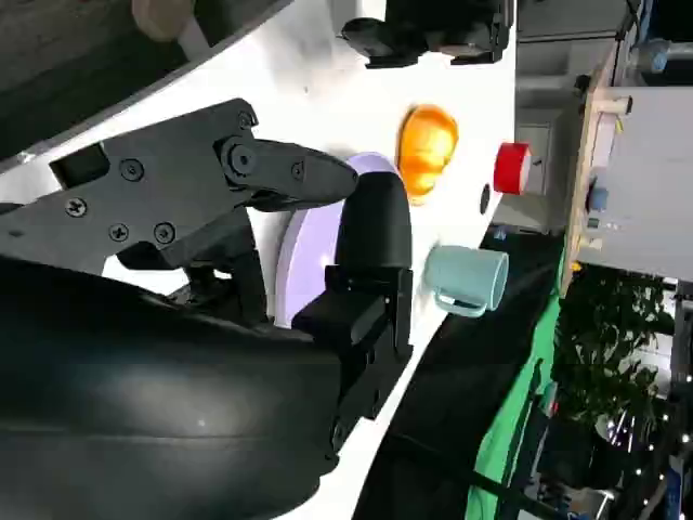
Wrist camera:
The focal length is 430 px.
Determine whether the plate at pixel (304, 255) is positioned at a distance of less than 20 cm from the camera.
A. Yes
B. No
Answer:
B
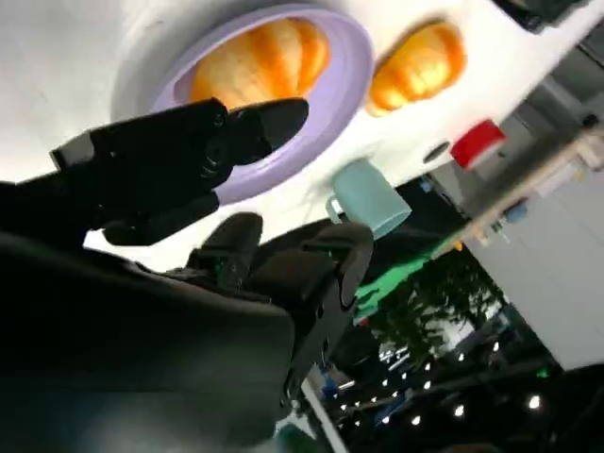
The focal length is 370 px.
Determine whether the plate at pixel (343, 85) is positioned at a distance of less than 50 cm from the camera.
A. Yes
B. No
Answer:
A
